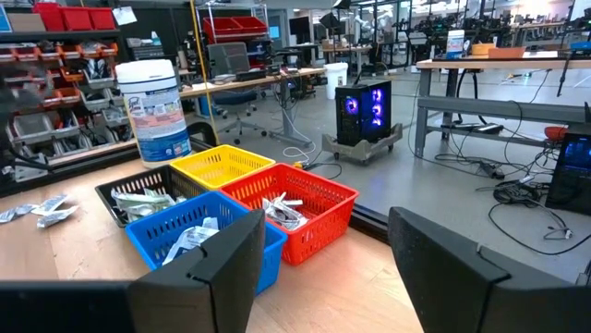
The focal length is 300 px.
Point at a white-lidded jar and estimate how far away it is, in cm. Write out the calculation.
Location: (146, 79)
Edges: (129, 117), (180, 105)
Apparent span = sqrt((180 - 129)^2 + (117 - 105)^2) = 52 px
Physical span ≈ 10.3 cm
Depth = focal length * physical span / apparent span = 300 * 10.3 / 52 = 59.4 cm
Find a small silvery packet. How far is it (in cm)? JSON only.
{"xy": [46, 221], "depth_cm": 46.1}
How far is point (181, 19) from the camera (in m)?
5.876
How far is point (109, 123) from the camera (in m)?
2.207
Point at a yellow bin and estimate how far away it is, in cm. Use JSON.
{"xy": [218, 166], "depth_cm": 56.8}
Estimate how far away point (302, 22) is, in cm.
554.2
